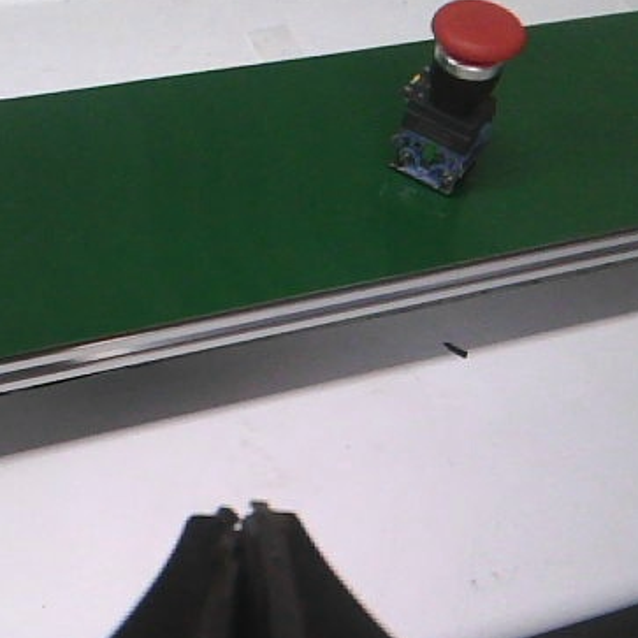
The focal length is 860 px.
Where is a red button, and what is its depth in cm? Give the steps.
Location: (478, 32)
Edges: (433, 27), (526, 38)
Size in the image = sqrt((526 - 433)**2 + (38 - 27)**2) = 94 px
Real size ~ 3.6 cm
Distance = focal length * real size / size in the image = 860 * 3.6 / 94 = 32.9 cm
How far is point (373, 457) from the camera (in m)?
0.40
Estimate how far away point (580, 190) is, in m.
0.40
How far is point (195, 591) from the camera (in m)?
0.10
